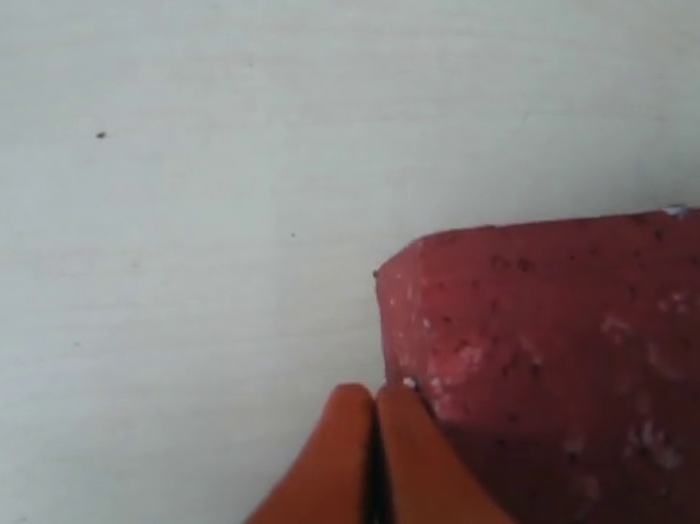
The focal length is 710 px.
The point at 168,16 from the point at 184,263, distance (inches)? 2.0in.
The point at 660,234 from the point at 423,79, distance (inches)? 2.7in.
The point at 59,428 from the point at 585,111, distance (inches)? 5.2in.
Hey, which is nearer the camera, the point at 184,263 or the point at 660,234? The point at 660,234.
